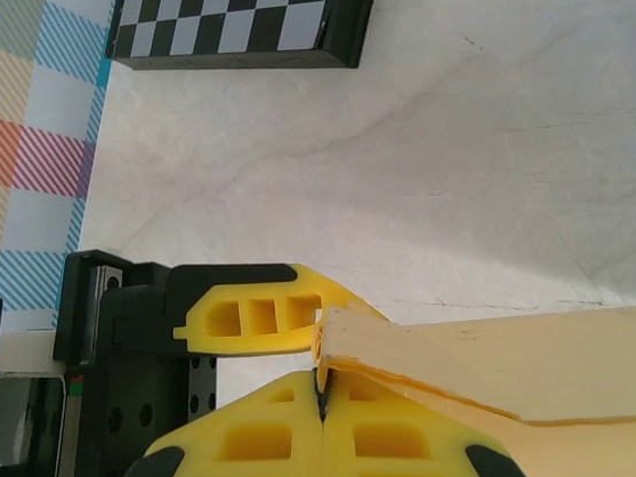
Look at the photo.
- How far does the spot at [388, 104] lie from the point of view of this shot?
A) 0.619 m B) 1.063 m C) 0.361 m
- C
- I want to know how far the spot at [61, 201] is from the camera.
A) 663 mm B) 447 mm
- A
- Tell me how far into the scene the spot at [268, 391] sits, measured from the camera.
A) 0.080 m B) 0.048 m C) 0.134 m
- A
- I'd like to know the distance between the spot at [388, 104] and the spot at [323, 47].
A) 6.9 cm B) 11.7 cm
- A
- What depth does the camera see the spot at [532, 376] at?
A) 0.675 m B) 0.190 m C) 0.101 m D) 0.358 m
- C
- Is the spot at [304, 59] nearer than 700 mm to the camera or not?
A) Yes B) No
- A
